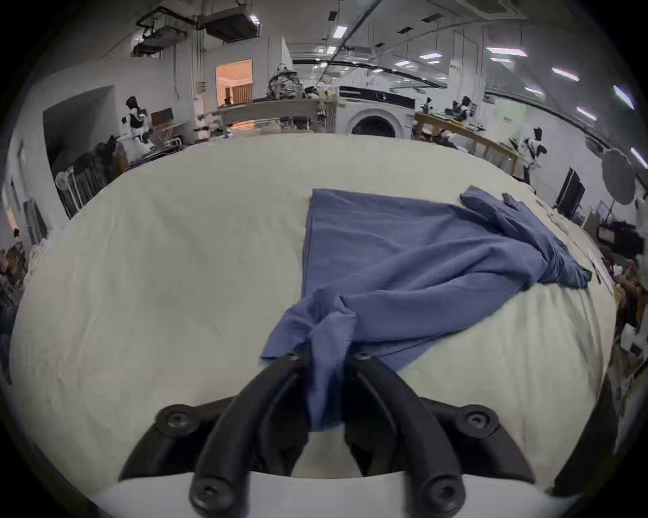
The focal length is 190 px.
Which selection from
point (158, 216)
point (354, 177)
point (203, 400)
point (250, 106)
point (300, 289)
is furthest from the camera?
point (250, 106)

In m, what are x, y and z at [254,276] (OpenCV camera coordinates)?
(-0.059, 0.015, 0.156)

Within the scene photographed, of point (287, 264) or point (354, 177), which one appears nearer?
point (287, 264)

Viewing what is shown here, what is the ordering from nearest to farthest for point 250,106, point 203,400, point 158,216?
point 203,400
point 158,216
point 250,106

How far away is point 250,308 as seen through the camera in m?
0.136

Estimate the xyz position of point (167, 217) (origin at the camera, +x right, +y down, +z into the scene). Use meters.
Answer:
(-0.226, -0.061, 0.214)

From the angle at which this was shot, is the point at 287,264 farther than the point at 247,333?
Yes

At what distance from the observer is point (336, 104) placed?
100.1cm

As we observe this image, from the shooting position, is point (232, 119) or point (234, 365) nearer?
point (234, 365)

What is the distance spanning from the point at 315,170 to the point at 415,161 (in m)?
0.317

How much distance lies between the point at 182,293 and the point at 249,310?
6.9 centimetres

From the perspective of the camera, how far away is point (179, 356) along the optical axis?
0.103 metres

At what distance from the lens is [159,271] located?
15.1cm

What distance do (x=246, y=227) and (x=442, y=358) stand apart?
22.4 cm

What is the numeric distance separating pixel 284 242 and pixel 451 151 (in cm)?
102.8

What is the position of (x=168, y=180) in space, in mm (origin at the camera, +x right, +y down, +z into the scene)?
(-351, -179, 318)

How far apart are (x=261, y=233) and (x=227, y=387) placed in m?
0.147

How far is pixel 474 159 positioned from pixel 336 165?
0.942 m

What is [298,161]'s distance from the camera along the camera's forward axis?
1.207ft

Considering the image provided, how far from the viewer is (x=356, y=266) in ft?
0.513

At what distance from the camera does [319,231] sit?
0.631 ft

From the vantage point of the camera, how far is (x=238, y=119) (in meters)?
1.097

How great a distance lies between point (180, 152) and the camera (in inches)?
21.21
